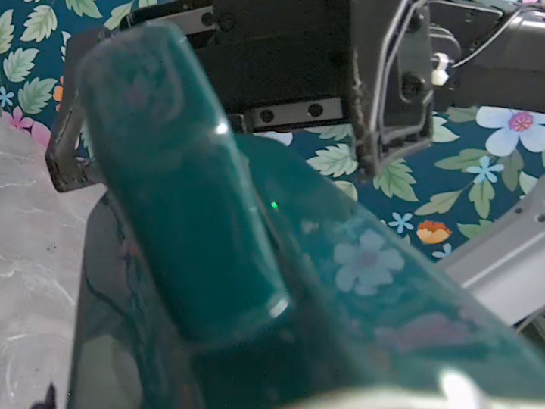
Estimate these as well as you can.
In this picture, how far from the camera is the spot at (504, 167) (cm)? Tell me briefly.
Approximately 78.6 centimetres.
What's the length of the vector from the spot at (521, 251) to the spot at (490, 95) (cm)? Tell me briefly.
They're about 15.8 centimetres apart.
What's the camera's distance to the spot at (28, 71) (cm)? Tell me briefly.
Depth: 72.6 centimetres.
What distance separates the spot at (490, 95) from the camera (cm)? Tell me briefly.
I'd estimate 34.7 centimetres.
How much farther from the camera is the spot at (479, 220) than the spot at (521, 251) (cm)? Tell me briefly.
34.9 centimetres.
depth from camera for the spot at (4, 326)
Measure in cm. Tell me briefly.
Roughly 44.1 centimetres.
What's the camera depth reading for the spot at (54, 334) (cm)? Tell me briefly.
Close to 47.7 centimetres.
